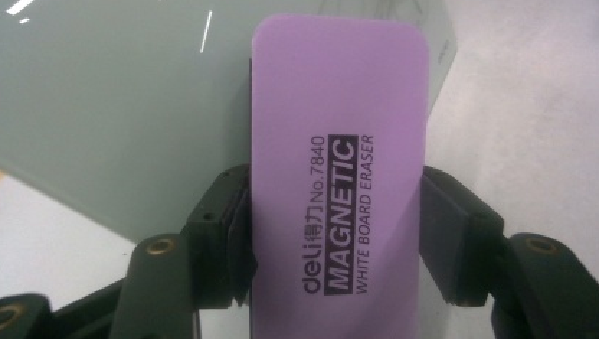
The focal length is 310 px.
What distance is the eraser at [337, 176] from the camera at (meters)? Format: JSON
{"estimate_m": 0.077}
Please tell me the depth of the board at [118, 104] as seen from the camera. Use meters. Format: JSON
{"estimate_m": 0.086}
Let me know the depth of the surface at [339, 225]. Use meters. Format: JSON
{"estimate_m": 0.077}
Do you think the surface at [494, 36] or the surface at [257, 172] is closer to the camera? Format: JSON
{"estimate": "surface at [257, 172]"}
What is the depth value of the surface at [447, 110] (meters)? Format: JSON
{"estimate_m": 0.195}
Looking at this photo, what's the depth of the surface at [190, 136] (meters)? Format: JSON
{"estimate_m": 0.101}
Compute the depth of the surface at [219, 267] in camera coordinates. Use meters. Format: JSON
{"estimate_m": 0.066}
Can you tell how far the surface at [340, 172] is from the camera (meters)? Format: JSON
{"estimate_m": 0.077}
